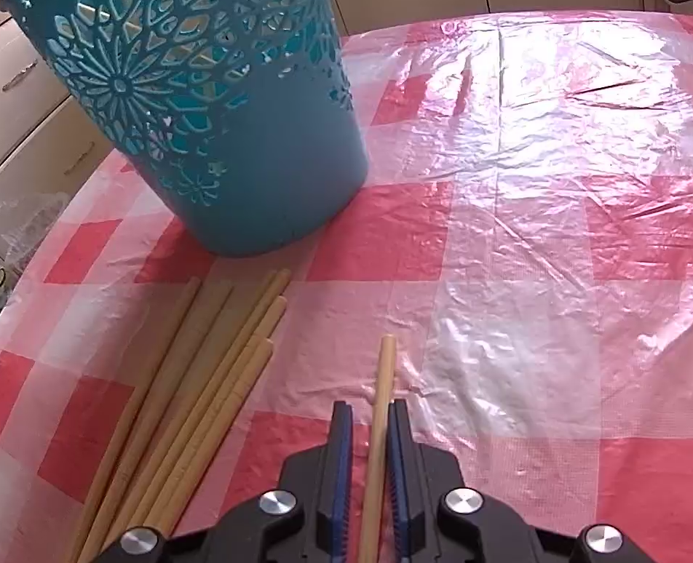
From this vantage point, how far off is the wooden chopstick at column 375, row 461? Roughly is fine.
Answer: 12 cm
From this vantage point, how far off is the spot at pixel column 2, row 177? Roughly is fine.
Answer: 92 cm
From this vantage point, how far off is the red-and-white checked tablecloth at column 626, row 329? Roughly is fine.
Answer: 12 cm
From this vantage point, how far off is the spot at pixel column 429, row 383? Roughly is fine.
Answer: 13 cm
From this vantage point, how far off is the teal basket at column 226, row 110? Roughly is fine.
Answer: 15 cm
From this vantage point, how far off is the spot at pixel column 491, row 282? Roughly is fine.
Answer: 15 cm
